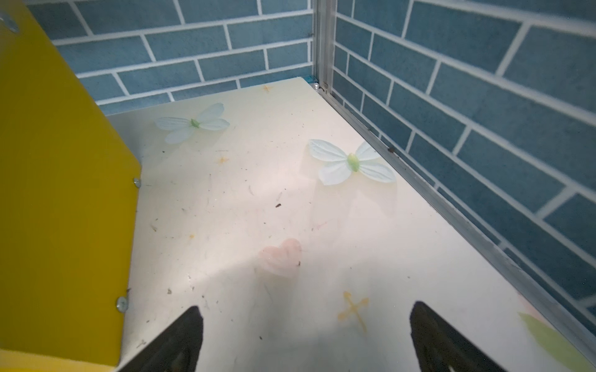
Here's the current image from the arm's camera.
(1) Which of the spot at pixel (x=232, y=154) and the spot at pixel (x=152, y=337) is at the front, depth-wise?
Solution: The spot at pixel (x=152, y=337)
(2) How far does the camera sit from the spot at pixel (x=493, y=137)?
Solution: 205 millimeters
(3) Checking: how far is the spot at pixel (x=265, y=166) from my camera right now?
Solution: 255 millimeters
(4) What depth would a depth sensor at the camera report for the spot at pixel (x=371, y=23)?
Solution: 309 millimeters
(5) which is deeper the spot at pixel (x=318, y=121) or the spot at pixel (x=331, y=180)
Solution: The spot at pixel (x=318, y=121)
(6) What's the distance between the spot at pixel (x=318, y=121) and the spot at pixel (x=232, y=154)?
Solution: 136 millimeters
